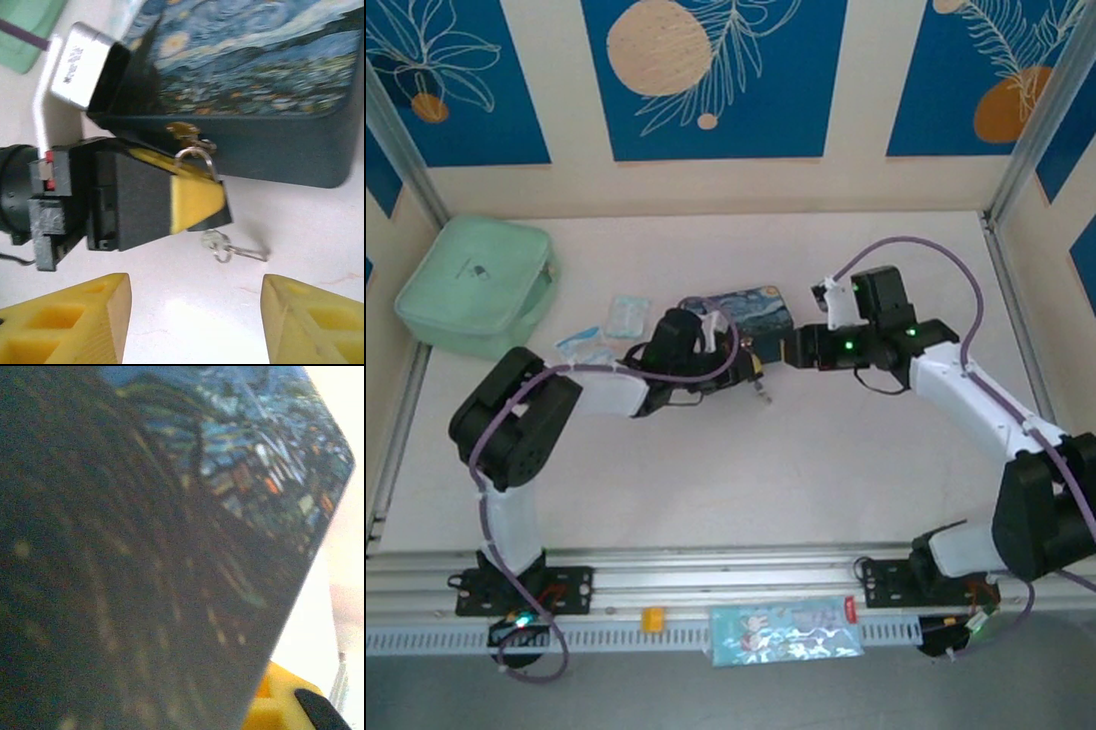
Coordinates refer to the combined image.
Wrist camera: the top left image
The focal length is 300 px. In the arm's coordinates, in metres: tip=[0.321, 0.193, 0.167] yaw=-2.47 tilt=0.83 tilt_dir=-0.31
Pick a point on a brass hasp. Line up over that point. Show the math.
Brass hasp: at (184, 133)
Where the gripper would land: (300, 263)
Error right in the picture: about -0.040 m
Error up in the picture: about 0.077 m
Picture right, in the arm's axes = (cos(yaw), sin(yaw)) = (cos(-2.47), sin(-2.47)) = (-0.783, -0.622)
Picture up, in the arm's axes = (-sin(yaw), cos(yaw)) = (0.622, -0.783)
Move = error right * picture right + error up * picture up = -0.040 * (-0.783, -0.622) + 0.077 * (0.622, -0.783) = (0.079, -0.035) m
Target = tip + move = (0.321, 0.193) + (0.079, -0.035) = (0.400, 0.158) m
Length of the move = sqrt(0.079^2 + (-0.035)^2) = 0.086 m
Already lined up (within 0.02 m)? 0.086 >= 0.02, so no
